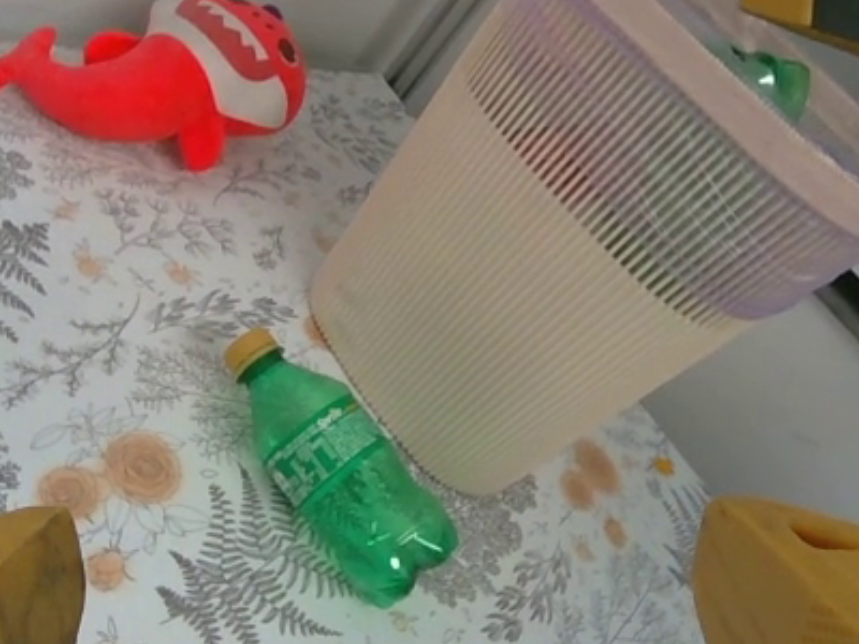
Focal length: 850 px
Query: Can the hand, opened 2.4 centimeters, get around the green bottle seen at x=333, y=464? Write 1 for yes and 0 for no.
Result: 0
Query: What is the longest dimension of the green bottle seen at x=333, y=464? Measure in centimeters. Round it. Number only.
Result: 15
Query: For the green bottle seen at x=333, y=464 and the red shark toy, which is farther from the camera?
Result: red shark toy
Query: Please compute the straight-line distance between the green bottle seen at x=333, y=464 and the red shark toy seen at x=215, y=69. Measure in centimeters. Round it. Number only.
Result: 29
